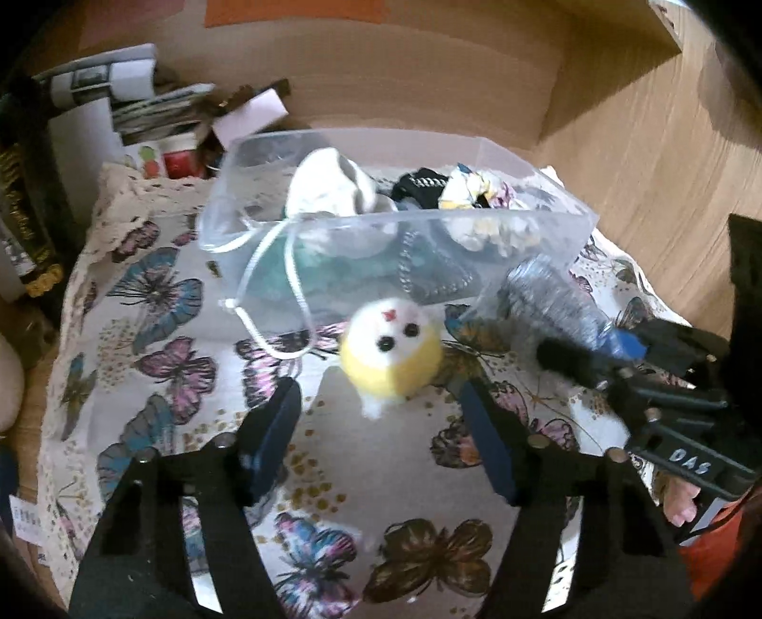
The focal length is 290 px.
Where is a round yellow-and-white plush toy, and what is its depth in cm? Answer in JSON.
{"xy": [390, 353], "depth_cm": 12.7}
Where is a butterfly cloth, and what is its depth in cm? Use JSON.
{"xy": [385, 516], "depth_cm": 10.0}
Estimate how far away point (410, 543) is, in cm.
9.0
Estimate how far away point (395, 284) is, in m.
0.159
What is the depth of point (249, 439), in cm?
7.4
